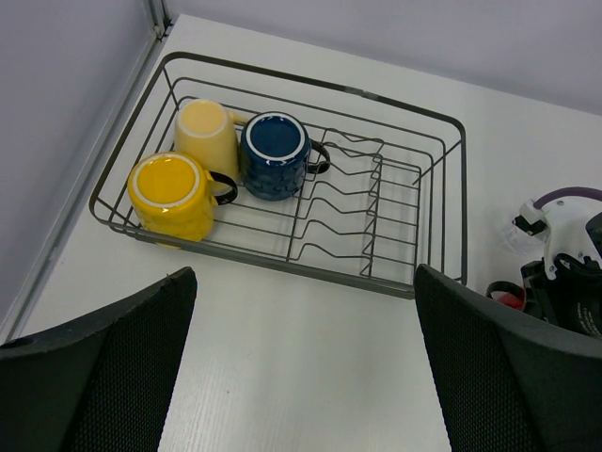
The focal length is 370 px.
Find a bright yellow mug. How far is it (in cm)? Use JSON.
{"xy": [174, 193], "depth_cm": 39.1}
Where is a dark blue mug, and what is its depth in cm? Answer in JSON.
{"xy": [276, 153], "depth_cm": 43.1}
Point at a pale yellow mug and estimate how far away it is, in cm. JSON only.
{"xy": [207, 132], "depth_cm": 41.0}
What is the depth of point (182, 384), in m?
0.41
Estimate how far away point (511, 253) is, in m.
0.55
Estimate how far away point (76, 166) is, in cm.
53.0
